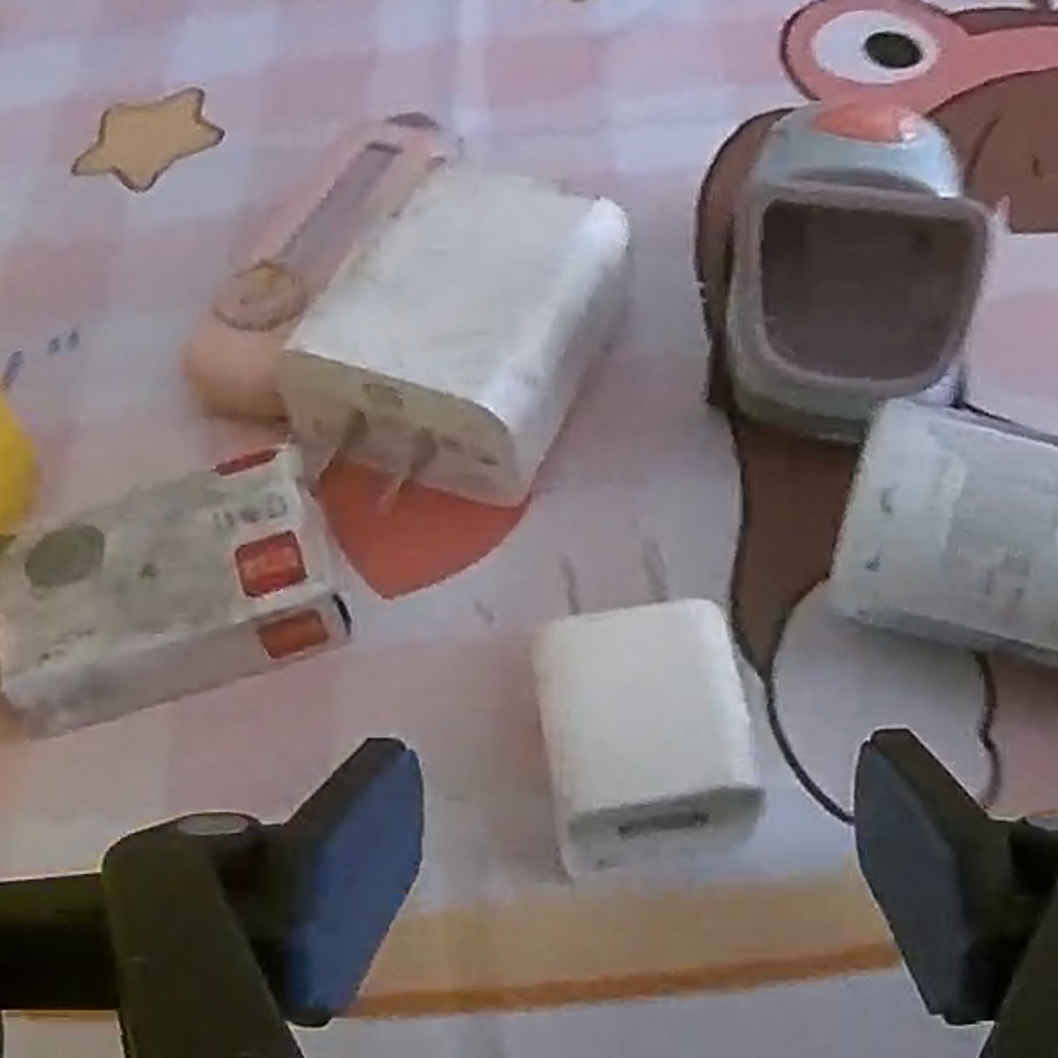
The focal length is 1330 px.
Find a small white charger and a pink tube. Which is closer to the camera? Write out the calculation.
Small white charger: pixel (646, 738), depth ≈ 16.6 cm
Pink tube: pixel (310, 260), depth ≈ 23.3 cm
Compare the depths: 16.6 < 23.3
Answer: small white charger
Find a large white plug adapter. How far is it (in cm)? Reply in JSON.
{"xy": [452, 331], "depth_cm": 20.7}
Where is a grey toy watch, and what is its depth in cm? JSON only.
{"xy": [850, 305], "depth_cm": 21.5}
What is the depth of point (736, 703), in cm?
16.9
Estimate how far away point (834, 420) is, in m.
0.220
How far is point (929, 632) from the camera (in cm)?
19.0
